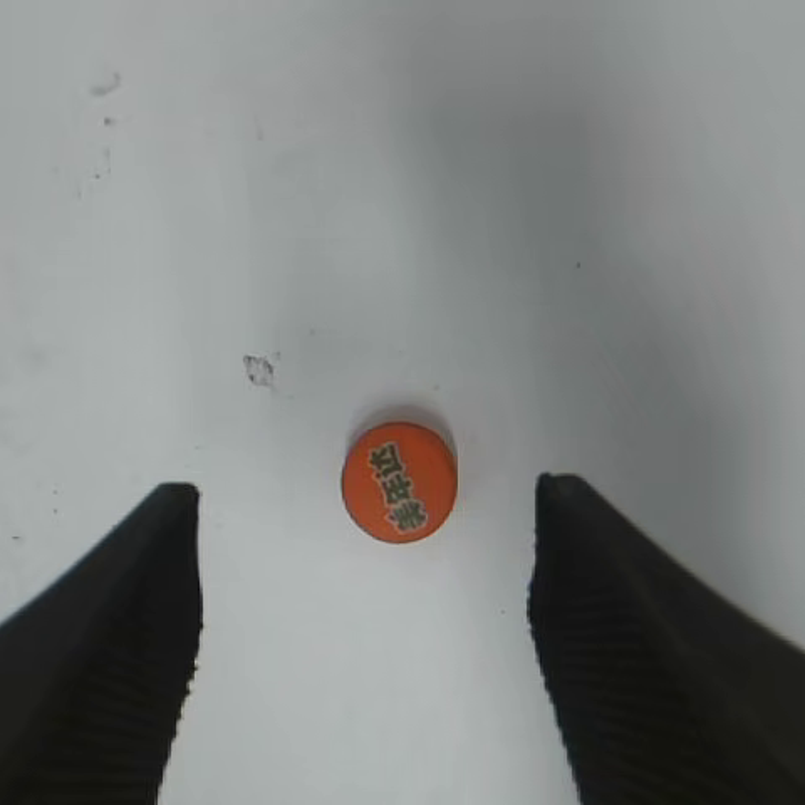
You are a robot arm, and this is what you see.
How far is the cap located at (399, 482) from the end of the gripper fingers? In centimeters, please. Roughly is fine. Reply in plain English. -> Measured at the fingertips, my distance to the cap located at (399, 482) is 7 centimetres.
